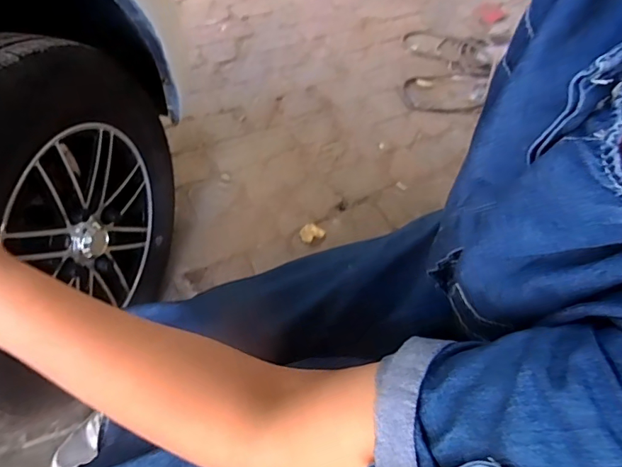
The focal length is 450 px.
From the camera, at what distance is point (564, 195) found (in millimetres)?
181

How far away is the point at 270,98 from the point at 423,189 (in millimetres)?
537

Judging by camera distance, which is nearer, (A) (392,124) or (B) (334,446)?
(B) (334,446)

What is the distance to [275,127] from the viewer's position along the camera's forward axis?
1246 millimetres

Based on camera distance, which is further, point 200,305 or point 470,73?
point 470,73

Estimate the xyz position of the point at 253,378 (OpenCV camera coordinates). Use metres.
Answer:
(-0.035, 0.089, 0.277)

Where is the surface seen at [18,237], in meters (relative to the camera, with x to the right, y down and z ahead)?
(-0.349, 0.005, 0.537)

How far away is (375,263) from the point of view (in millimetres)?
441

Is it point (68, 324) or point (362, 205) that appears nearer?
point (68, 324)

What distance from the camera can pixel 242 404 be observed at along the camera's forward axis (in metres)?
0.256

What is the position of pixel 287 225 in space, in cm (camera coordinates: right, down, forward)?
(-5.4, -1.8, 102.2)

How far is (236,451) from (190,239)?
2.609 feet

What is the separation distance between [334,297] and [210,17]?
1.435 meters

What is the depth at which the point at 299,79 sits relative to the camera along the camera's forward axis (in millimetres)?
1369

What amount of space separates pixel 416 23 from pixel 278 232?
0.993m

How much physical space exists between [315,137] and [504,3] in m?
0.911

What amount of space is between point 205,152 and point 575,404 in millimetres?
1108

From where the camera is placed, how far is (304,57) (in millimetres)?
1421

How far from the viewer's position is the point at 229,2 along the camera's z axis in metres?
1.629

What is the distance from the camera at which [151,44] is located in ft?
2.426

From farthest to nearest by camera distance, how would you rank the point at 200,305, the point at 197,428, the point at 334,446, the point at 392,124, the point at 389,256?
1. the point at 392,124
2. the point at 389,256
3. the point at 200,305
4. the point at 197,428
5. the point at 334,446

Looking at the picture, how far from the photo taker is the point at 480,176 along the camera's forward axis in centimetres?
28.3

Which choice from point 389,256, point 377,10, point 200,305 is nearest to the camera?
point 200,305
